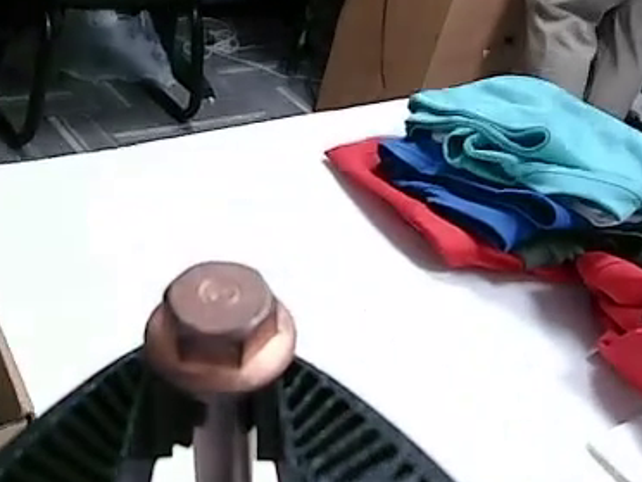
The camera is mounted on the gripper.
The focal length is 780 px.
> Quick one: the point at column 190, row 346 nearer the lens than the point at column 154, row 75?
yes
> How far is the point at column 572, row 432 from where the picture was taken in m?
0.408 meters
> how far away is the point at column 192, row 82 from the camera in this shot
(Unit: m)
2.086 meters
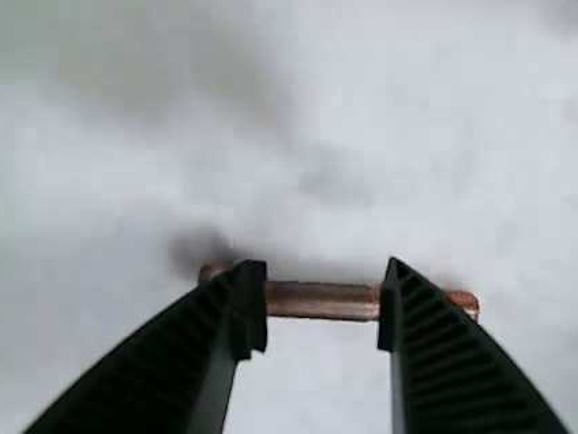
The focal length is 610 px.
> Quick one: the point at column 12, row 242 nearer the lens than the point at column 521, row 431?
no
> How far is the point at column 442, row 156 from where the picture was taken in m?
0.158 meters
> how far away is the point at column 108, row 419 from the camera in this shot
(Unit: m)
0.090 meters
